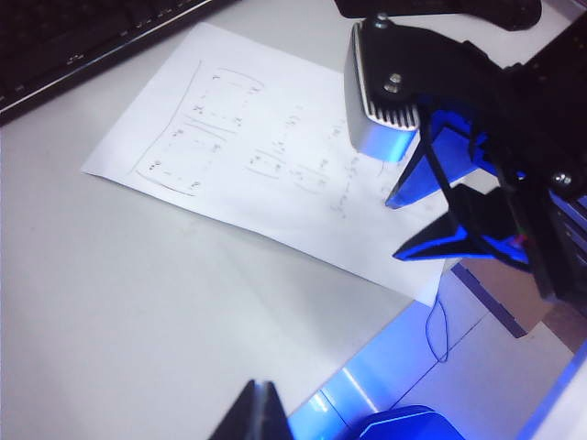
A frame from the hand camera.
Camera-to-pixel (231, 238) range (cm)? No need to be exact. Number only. 31
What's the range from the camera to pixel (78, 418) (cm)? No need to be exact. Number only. 24
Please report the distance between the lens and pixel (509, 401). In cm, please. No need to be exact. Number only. 101
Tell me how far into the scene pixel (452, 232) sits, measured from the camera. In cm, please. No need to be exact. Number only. 22
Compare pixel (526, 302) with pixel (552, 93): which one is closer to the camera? pixel (552, 93)
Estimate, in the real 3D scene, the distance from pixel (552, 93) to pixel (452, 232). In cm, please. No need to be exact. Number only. 8
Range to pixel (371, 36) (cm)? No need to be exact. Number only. 18
